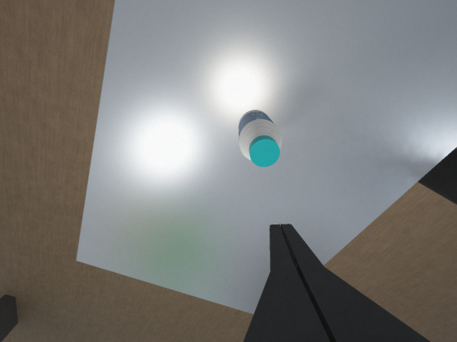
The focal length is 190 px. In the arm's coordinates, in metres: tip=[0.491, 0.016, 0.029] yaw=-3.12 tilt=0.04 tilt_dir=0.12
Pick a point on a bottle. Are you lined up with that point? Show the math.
Bottle: pixel (259, 138)
Going straight down, the gripper lands at: (260, 161)
Error right in the image: about -0.004 m
Error up in the image: about 0.034 m
Image right, in the arm's axes = (cos(yaw), sin(yaw)) = (cos(-3.12), sin(-3.12)) = (-1.000, -0.022)
Image up, in the arm's axes = (-sin(yaw), cos(yaw)) = (0.022, -1.000)
Move = error right * image right + error up * image up = -0.004 * (-1.000, -0.022) + 0.034 * (0.022, -1.000) = (0.005, -0.034) m
New position = tip + move = (0.491, 0.016) + (0.005, -0.034) = (0.496, -0.018) m
Distance to move = sqrt(0.005^2 + (-0.034)^2) = 0.034 m
Lined up (within 0.02 m)? 0.034 >= 0.02, so no
